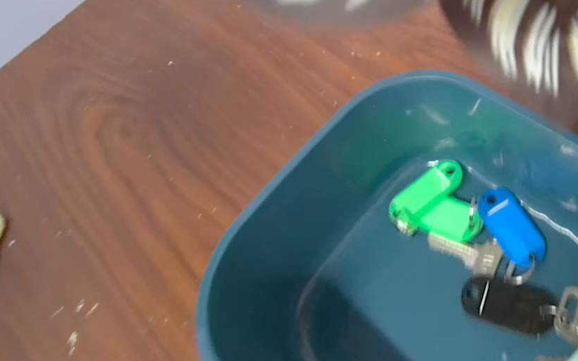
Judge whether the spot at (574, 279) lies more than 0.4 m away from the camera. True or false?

false

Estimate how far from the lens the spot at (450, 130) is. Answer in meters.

Roughly 0.247 m from the viewpoint.

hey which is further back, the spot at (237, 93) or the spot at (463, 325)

The spot at (237, 93), it's more distant.

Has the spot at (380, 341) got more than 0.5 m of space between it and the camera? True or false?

false

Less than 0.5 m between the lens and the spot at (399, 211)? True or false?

true

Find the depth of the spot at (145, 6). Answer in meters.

The spot at (145, 6) sits about 0.537 m away.

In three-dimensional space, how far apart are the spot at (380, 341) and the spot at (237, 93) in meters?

Looks like 0.230 m.

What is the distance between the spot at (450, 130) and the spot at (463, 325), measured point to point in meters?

About 0.098 m, straight-line.

